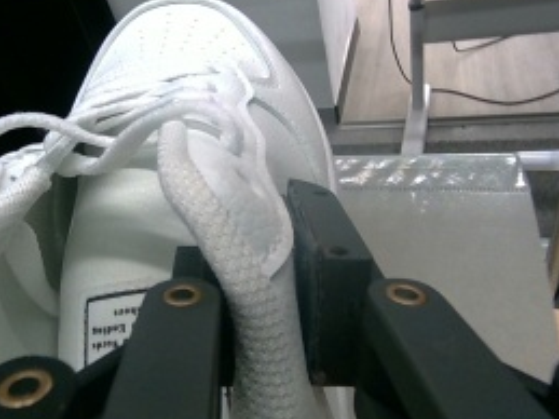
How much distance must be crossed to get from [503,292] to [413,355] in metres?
0.19

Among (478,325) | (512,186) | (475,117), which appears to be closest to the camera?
(478,325)

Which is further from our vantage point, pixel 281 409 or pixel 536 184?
pixel 536 184

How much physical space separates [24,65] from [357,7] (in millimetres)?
1799

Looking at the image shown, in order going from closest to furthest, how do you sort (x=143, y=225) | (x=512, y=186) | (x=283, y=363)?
1. (x=283, y=363)
2. (x=143, y=225)
3. (x=512, y=186)

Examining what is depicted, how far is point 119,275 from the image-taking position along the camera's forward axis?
0.355 ft

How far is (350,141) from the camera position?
1.69 meters

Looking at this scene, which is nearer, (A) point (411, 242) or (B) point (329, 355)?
(B) point (329, 355)

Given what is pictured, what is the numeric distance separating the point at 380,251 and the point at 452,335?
0.20m

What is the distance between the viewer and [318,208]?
0.09 m

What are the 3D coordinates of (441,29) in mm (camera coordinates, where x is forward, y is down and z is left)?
(1504, -564, -500)

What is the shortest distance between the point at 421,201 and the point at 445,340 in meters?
0.22

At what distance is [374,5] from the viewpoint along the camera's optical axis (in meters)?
2.44

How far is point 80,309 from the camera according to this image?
0.350 feet

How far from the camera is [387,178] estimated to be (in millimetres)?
292

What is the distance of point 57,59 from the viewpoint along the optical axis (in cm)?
117.7

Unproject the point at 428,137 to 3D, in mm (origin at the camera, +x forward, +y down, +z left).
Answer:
(1631, -245, -493)

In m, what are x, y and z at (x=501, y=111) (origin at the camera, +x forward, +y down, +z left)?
(1.654, -0.333, -0.740)

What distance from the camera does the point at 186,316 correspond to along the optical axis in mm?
66

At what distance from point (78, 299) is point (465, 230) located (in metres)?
0.21

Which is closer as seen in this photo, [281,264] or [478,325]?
[281,264]

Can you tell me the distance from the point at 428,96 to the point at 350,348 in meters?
1.83

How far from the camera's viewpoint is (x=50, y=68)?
119.9cm
